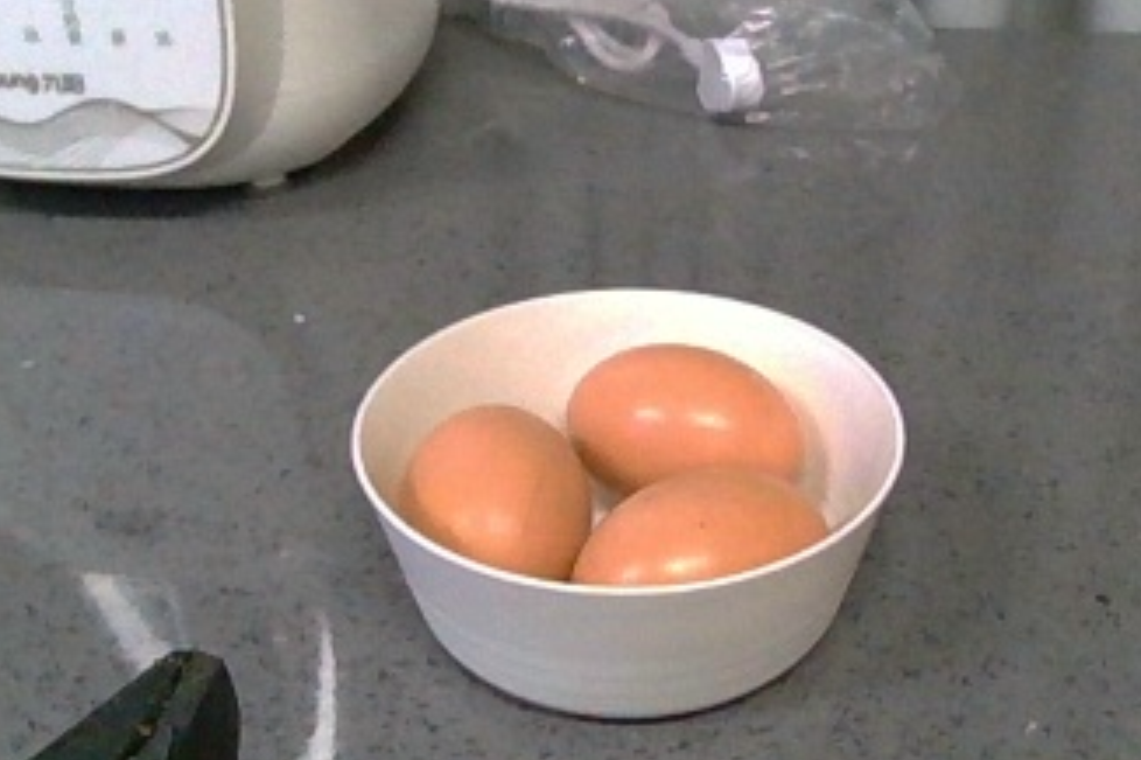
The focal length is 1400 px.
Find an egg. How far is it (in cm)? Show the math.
Pixel: (715, 520)
Edges: (581, 552), (810, 501)
Size in the image = √((810 − 581)² + (552 − 501)²) = 235 px
Actual size ≈ 4.8 cm
Distance from the camera = focal length × actual size ÷ size in the image = 1400 × 4.8 ÷ 235 = 28.6 cm
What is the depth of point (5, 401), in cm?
39.7
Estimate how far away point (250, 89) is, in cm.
47.1
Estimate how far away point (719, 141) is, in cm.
57.7
